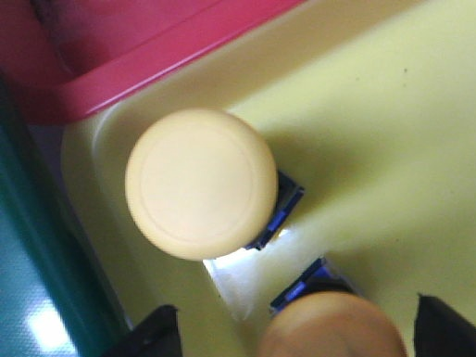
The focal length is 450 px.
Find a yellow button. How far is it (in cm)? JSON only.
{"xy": [202, 175], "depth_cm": 11.4}
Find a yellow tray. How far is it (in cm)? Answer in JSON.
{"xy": [429, 121], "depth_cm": 18.6}
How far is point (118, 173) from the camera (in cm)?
17.3
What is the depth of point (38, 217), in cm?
13.0
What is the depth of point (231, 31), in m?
0.160
